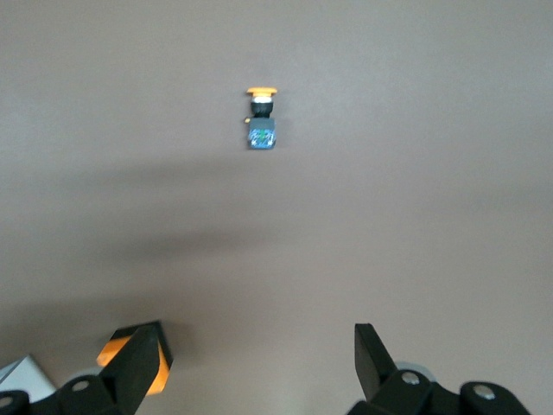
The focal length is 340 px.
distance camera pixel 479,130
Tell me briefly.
Approximately 0.468 m.

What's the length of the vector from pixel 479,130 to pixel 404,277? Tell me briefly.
Somewhere around 0.239 m.

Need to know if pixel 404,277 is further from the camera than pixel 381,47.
Yes.

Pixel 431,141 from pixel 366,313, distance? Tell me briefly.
approx 0.278 m

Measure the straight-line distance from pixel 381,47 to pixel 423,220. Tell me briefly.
0.249 m

